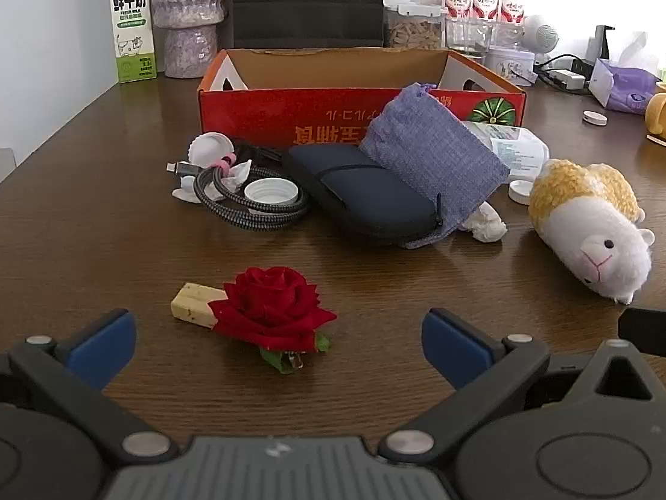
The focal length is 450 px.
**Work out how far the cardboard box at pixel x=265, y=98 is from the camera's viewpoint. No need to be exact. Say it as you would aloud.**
Forty centimetres

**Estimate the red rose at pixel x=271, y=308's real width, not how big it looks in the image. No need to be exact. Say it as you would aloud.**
Five centimetres

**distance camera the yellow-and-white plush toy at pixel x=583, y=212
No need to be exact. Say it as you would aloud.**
Twenty-five centimetres

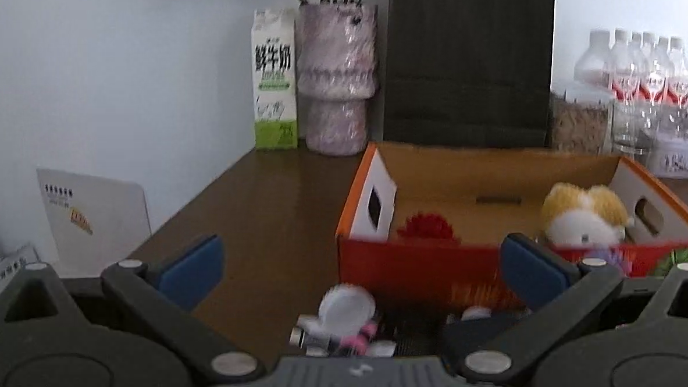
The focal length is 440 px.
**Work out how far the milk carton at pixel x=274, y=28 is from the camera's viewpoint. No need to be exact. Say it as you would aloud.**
Sixty-nine centimetres

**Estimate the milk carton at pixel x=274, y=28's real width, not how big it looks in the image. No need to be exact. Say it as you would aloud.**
Seven centimetres

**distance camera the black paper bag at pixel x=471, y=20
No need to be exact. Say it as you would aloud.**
Sixty-two centimetres

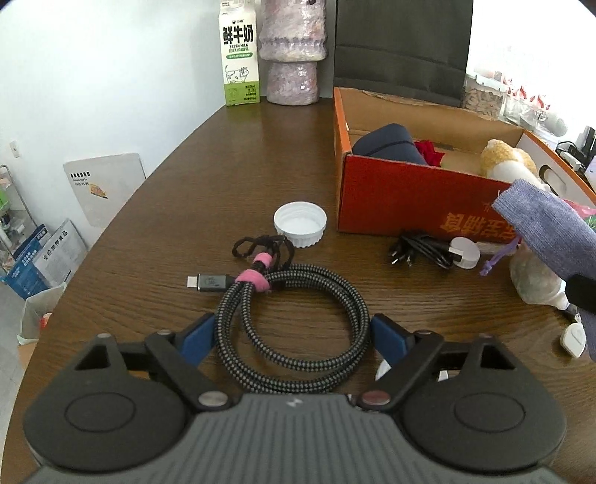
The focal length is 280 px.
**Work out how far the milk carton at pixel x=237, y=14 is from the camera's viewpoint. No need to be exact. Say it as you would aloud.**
Thirty-eight centimetres

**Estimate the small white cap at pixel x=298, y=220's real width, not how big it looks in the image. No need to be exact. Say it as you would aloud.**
Four centimetres

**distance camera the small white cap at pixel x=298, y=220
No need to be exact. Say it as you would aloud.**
Twenty-two centimetres

